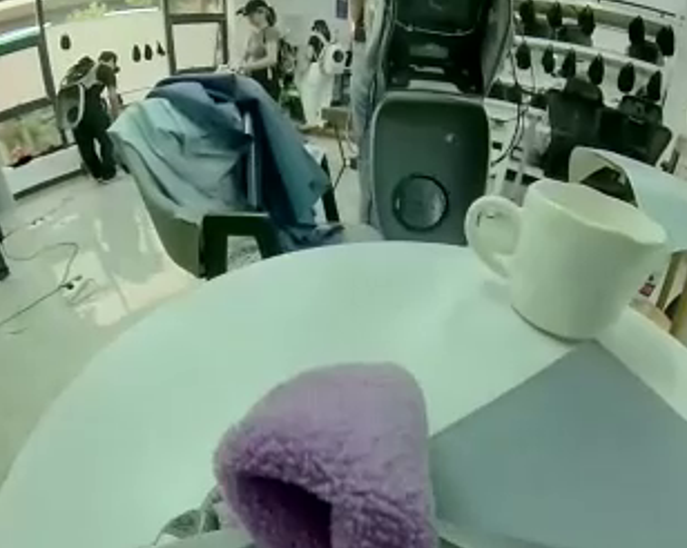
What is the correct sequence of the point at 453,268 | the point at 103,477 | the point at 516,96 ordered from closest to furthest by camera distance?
the point at 103,477
the point at 453,268
the point at 516,96

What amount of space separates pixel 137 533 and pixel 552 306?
26.9cm

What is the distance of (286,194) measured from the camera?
0.746m

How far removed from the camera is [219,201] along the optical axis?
2.519ft

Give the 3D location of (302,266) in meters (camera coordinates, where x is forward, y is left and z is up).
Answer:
(0.286, 0.035, 0.007)

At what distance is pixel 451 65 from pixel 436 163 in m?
0.283

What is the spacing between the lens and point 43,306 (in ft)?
4.429

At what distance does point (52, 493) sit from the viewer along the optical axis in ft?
0.361

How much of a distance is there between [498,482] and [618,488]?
2.45 inches

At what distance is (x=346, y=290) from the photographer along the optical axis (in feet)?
0.841

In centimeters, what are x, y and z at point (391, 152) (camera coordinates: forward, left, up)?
(92.4, -12.9, 33.5)

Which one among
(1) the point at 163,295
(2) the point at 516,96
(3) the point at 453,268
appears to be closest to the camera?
(3) the point at 453,268

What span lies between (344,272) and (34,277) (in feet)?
7.353

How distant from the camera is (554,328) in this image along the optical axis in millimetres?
210

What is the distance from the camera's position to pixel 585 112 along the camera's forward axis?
2.120 m

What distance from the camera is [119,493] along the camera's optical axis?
117 millimetres

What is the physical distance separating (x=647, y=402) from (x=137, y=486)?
279 millimetres

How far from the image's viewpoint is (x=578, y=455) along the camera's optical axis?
4.82 inches

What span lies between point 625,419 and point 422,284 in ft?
0.558

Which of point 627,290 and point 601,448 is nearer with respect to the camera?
point 601,448

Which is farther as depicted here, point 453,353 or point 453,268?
point 453,268

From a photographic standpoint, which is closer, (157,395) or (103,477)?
(103,477)

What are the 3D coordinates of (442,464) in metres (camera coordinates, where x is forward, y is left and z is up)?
(0.122, -0.042, -0.078)
